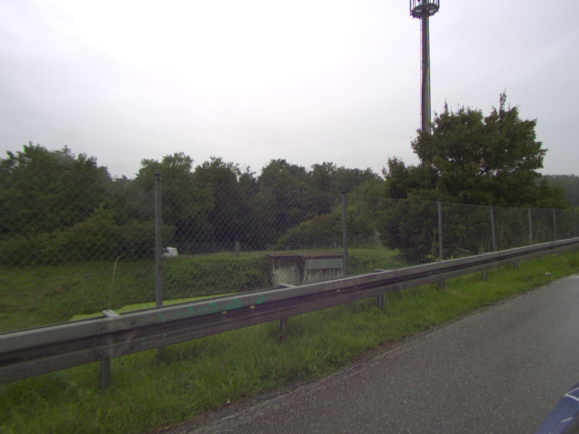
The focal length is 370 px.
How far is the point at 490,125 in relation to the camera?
17388mm

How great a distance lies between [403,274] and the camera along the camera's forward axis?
4008 cm

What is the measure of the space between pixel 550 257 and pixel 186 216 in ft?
175

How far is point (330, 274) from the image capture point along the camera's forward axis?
41193mm

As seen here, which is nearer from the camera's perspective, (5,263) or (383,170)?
(383,170)

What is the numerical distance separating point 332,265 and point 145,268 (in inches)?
779

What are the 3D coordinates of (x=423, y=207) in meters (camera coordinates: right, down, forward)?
(5.61, -0.40, 15.66)

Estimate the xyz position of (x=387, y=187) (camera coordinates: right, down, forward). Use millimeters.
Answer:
(5027, -1460, 19243)

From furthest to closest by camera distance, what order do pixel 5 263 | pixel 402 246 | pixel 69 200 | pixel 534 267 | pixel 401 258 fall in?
pixel 69 200, pixel 5 263, pixel 402 246, pixel 401 258, pixel 534 267

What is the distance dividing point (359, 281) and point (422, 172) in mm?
27085

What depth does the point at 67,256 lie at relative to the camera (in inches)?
1405

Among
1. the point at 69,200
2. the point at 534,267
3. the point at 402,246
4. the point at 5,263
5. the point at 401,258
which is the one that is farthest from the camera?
the point at 69,200

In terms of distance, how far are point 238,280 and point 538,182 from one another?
28737mm

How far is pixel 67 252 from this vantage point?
3600cm

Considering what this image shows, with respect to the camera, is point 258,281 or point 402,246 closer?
point 402,246

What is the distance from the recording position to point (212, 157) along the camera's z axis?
3032 inches

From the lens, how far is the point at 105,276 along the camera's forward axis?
115 ft

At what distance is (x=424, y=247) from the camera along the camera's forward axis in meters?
17.1

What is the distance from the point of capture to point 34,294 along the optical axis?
30294 mm

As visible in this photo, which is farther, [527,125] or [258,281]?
[258,281]

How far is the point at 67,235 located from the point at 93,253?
304cm

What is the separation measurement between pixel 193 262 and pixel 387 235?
1051 inches

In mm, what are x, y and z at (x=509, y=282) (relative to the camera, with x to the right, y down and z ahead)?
(4692, 1348, 8037)
